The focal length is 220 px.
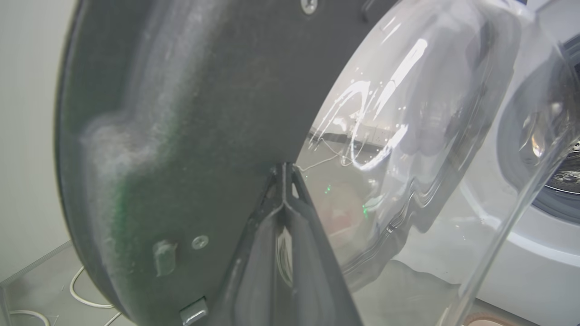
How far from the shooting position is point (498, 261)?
0.44m

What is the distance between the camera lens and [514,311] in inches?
18.58

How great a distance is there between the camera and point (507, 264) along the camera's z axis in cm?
43.5

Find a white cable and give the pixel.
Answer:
(90, 303)
